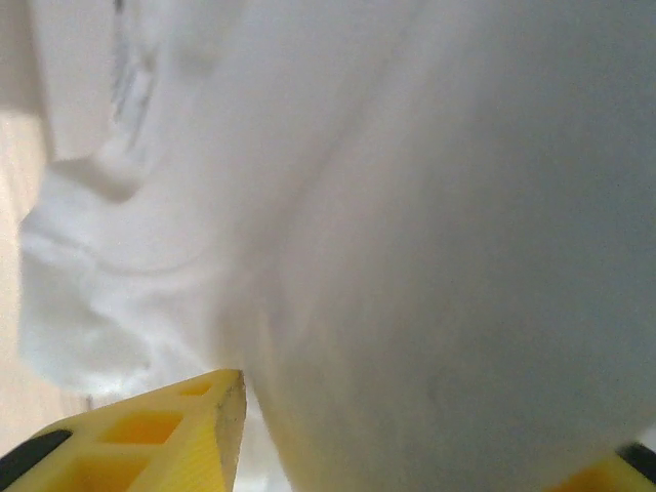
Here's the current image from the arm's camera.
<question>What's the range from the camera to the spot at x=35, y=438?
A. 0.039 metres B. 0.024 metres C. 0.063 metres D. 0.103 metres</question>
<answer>C</answer>
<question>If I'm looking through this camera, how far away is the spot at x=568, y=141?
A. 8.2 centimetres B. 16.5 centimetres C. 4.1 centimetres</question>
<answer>A</answer>
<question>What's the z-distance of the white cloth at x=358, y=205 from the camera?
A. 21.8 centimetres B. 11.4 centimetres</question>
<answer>B</answer>
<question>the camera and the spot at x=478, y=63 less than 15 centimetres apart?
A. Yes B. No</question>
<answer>A</answer>
